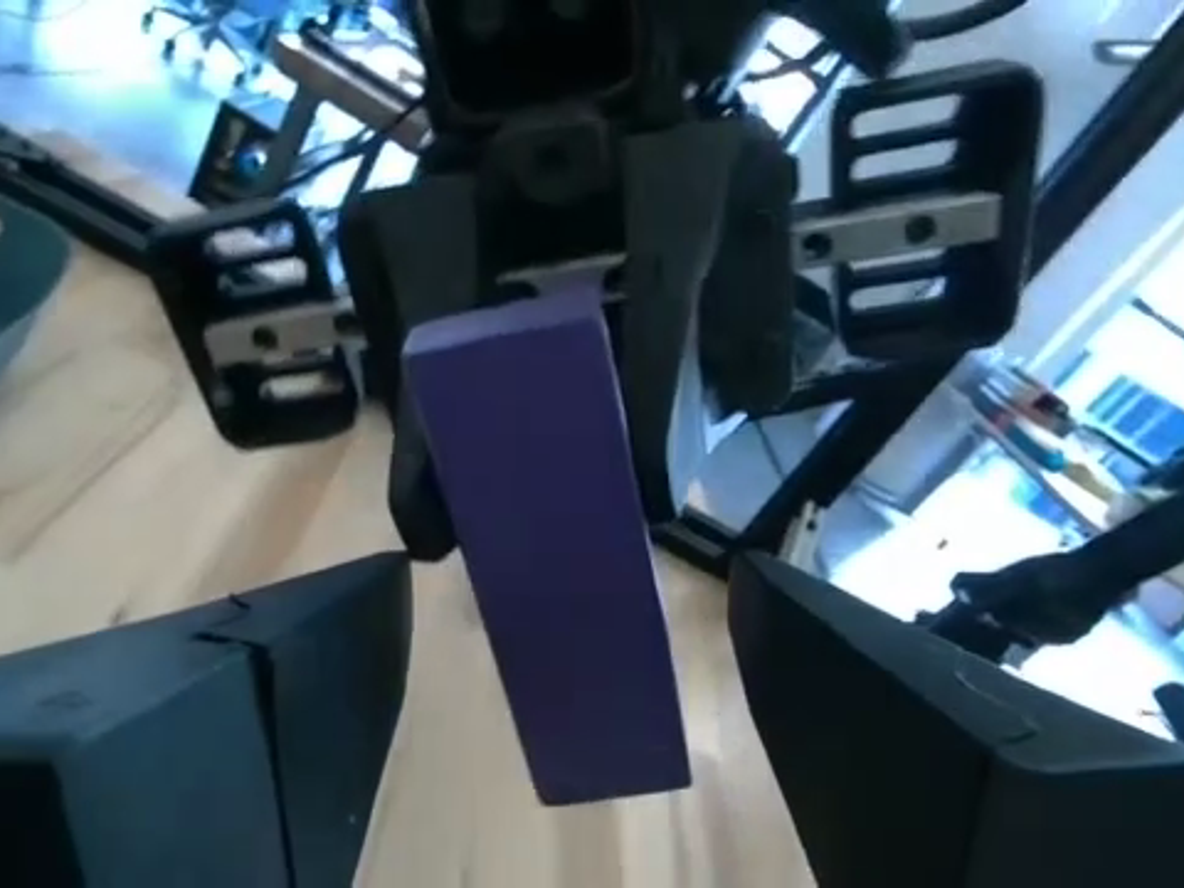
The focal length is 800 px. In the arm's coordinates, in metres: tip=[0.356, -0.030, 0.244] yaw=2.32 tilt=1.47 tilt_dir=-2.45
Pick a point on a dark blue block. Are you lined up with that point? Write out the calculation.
Dark blue block: at (509, 371)
Where the gripper would land, going straight down: (572, 591)
Offset right in the picture ~ -0.024 m
Offset up in the picture ~ 0.002 m
Picture right, in the arm's axes = (cos(yaw), sin(yaw)) = (cos(2.32), sin(2.32)) = (-0.681, 0.732)
Picture up, in the arm's axes = (-sin(yaw), cos(yaw)) = (-0.732, -0.681)
Move = offset right * picture right + offset up * picture up = -0.024 * (-0.681, 0.732) + 0.002 * (-0.732, -0.681) = (0.015, -0.019) m
Goal = tip + move = (0.356, -0.030) + (0.015, -0.019) = (0.371, -0.049) m
Distance to move = sqrt(0.015**2 + (-0.019)**2) = 0.024 m
Lined up (within 0.02 m)? 0.024 >= 0.02, so no
